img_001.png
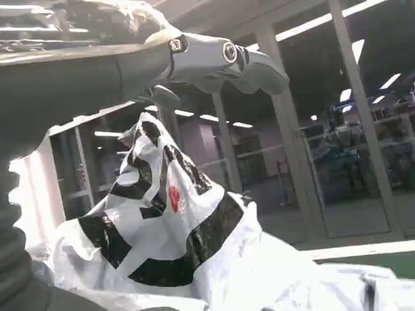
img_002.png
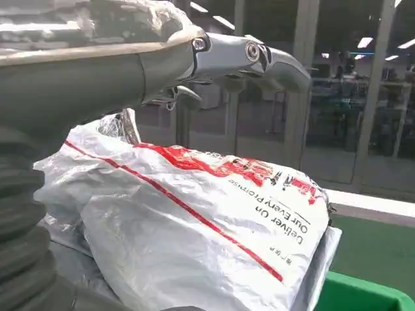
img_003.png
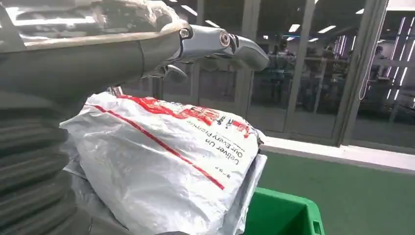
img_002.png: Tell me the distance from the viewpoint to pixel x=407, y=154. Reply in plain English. Roughly 2.65 m from the viewpoint.
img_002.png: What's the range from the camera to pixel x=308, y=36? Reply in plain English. Close to 2.71 m.
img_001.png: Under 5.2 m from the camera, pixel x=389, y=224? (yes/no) Yes.
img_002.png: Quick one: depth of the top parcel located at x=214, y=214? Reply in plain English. Maybe 0.22 m.
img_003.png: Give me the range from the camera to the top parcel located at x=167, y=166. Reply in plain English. Close to 0.22 m.
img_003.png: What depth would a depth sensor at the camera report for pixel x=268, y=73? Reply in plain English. Looks like 2.97 m.
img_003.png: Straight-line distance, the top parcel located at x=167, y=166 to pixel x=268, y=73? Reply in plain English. Looks like 2.98 m.
